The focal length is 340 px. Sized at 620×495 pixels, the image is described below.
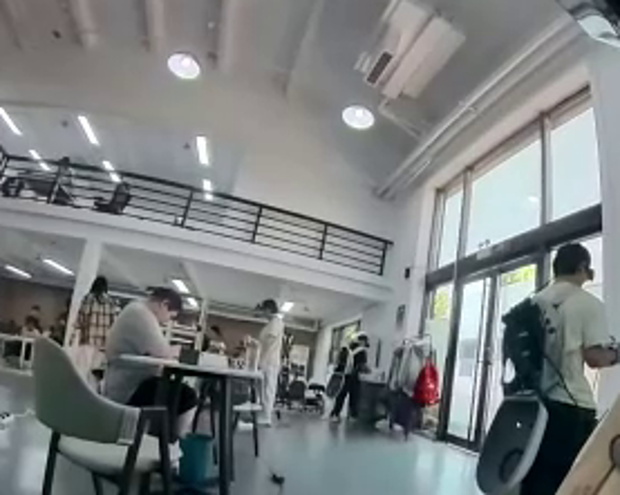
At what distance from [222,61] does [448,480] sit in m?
7.68

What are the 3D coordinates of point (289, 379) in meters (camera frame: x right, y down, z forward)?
(-0.521, 2.712, 6.903)

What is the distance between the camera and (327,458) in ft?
9.20

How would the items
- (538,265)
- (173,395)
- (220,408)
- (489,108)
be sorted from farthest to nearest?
(489,108) → (538,265) → (173,395) → (220,408)

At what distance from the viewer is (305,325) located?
728.2cm

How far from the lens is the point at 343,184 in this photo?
7.36m

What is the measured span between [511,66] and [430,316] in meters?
3.94

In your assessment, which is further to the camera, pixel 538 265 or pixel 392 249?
pixel 392 249

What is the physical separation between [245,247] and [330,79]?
11.149 ft

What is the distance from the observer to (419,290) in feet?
18.63

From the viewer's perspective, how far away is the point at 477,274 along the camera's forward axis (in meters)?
4.31

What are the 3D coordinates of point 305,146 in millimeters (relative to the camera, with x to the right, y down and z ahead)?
(-132, -2063, 7350)

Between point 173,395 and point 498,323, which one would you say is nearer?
point 173,395

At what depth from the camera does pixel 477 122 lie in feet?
16.44

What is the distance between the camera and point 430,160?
6.04 meters

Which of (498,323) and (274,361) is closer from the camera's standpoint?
(498,323)

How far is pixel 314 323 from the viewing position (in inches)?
290.50

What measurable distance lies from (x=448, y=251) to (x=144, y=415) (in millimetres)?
5307

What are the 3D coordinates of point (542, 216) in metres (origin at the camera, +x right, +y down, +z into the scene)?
(2.615, -0.518, 3.397)

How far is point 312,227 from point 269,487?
5314mm

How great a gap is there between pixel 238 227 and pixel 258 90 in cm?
288.9

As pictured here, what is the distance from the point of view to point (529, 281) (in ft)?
11.07

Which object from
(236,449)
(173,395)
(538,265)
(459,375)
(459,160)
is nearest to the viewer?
(173,395)
